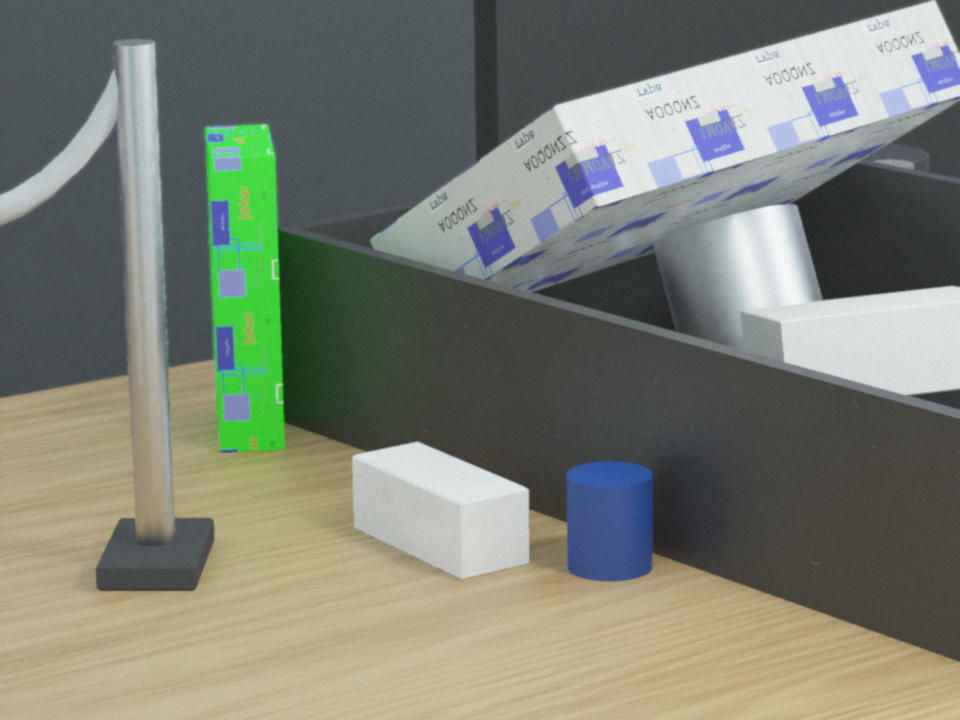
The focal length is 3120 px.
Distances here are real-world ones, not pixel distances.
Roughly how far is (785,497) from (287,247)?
42.1 cm

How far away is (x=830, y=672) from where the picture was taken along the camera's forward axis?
1.474 m

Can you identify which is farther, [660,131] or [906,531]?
[660,131]

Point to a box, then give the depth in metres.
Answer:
(682, 152), 1.713 metres

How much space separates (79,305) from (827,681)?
11.963 feet

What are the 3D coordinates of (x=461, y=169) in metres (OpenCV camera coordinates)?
(-0.032, -0.334, 5.470)

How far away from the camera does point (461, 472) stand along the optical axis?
1645 millimetres

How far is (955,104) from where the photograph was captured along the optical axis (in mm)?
3780

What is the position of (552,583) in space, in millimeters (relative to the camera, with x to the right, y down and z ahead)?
(37, 115, 1601)

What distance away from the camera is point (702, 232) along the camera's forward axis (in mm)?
1870

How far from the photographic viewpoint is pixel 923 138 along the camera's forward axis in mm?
3763

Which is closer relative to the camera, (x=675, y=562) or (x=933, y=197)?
(x=675, y=562)

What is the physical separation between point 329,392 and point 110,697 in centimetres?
42.3

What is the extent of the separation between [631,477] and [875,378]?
0.658ft

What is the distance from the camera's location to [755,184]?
1845 mm

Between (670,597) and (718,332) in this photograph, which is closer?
(670,597)

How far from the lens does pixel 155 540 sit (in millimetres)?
1620

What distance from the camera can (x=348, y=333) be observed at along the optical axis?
1.822m
